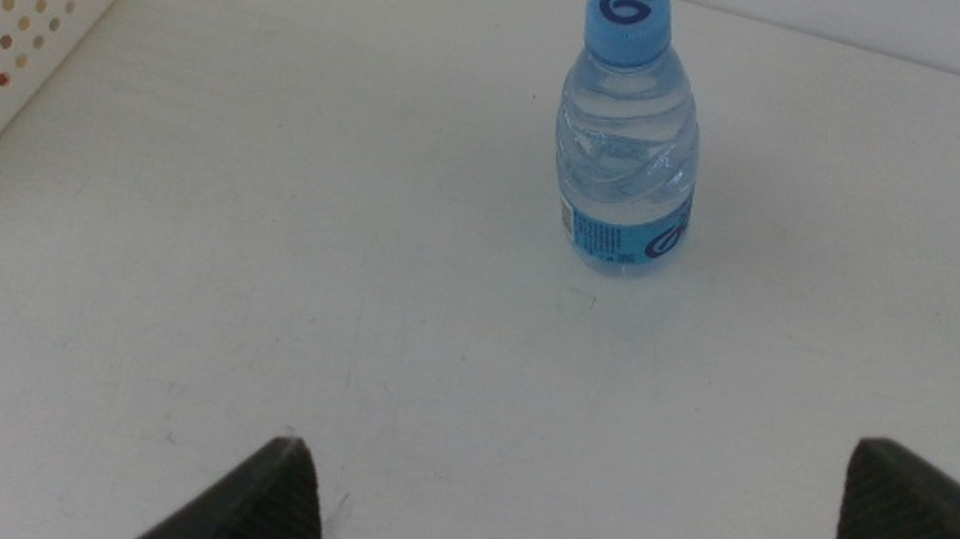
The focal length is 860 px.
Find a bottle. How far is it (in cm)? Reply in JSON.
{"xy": [627, 116], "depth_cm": 34.8}
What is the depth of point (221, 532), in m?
0.090
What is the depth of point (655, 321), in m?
0.434
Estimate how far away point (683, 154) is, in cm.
37.9
